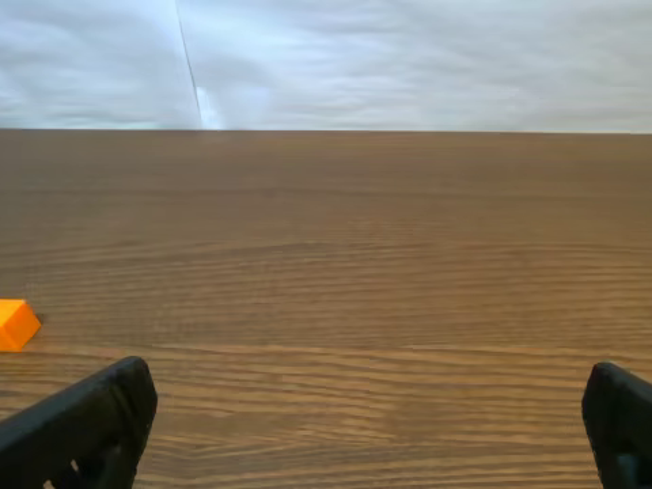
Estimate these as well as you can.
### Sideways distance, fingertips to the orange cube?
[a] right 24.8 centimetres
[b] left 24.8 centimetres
b

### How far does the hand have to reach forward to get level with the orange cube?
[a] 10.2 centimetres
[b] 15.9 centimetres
b

